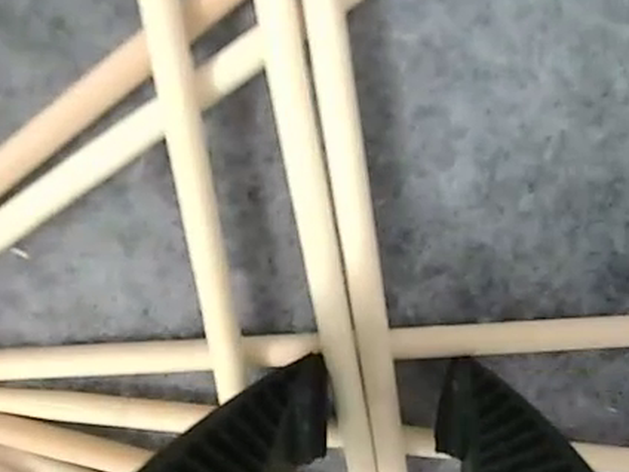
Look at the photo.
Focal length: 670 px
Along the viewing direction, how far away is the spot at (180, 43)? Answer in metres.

It's roughly 0.108 m from the lens.

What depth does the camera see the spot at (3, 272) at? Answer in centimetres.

Depth: 12.9 cm.

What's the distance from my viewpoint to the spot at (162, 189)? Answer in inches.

The spot at (162, 189) sits about 4.9 in away.

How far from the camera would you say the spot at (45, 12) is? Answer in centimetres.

Close to 11.6 cm.

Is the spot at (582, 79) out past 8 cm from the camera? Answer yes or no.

Yes.

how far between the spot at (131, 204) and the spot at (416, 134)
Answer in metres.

My estimate is 0.052 m.

